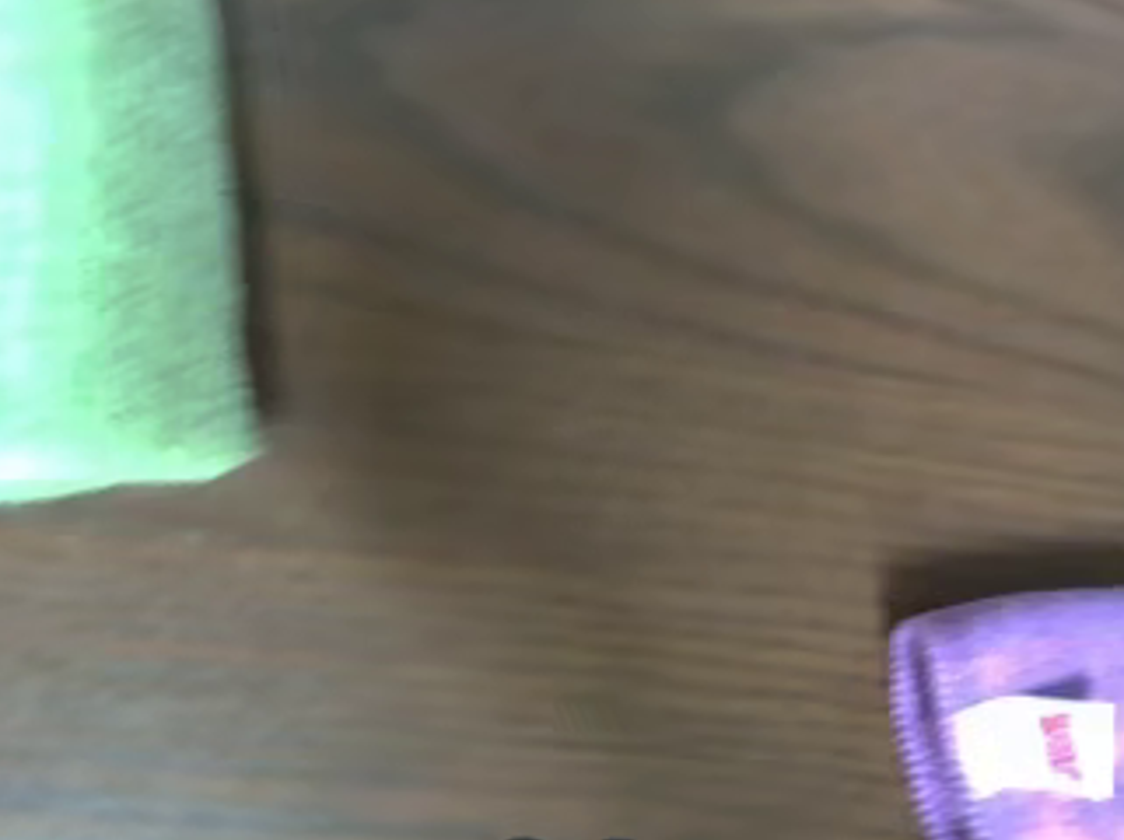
Is the white tag narrow enough to fit between fingers that open to 10mm? Return a boolean.
Answer:
false
Does the white tag have to shift right or left so it's in the horizontal middle of the photo?
Answer:
left
